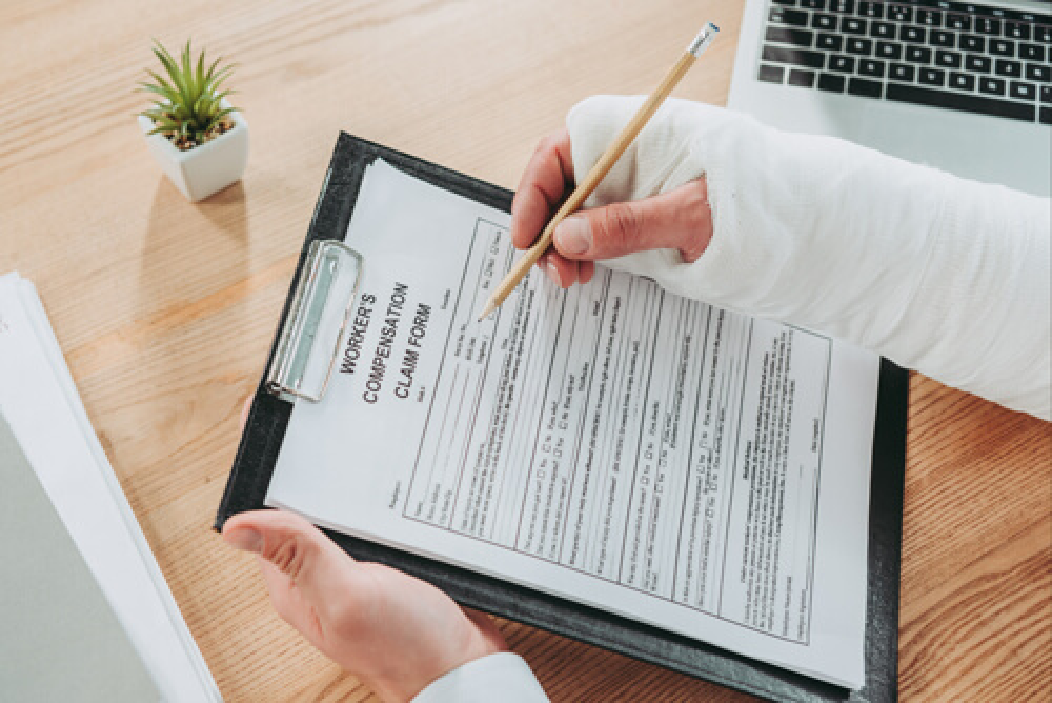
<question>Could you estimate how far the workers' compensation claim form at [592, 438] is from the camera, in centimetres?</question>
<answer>approximately 69.7 centimetres</answer>
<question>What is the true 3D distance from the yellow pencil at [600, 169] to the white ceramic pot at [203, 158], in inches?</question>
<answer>approximately 8.4 inches</answer>
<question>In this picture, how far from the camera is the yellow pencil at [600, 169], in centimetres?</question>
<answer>approximately 68.5 centimetres</answer>
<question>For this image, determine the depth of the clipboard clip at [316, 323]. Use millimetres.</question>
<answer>approximately 676 millimetres</answer>
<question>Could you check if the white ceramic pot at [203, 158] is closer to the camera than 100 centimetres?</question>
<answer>yes</answer>
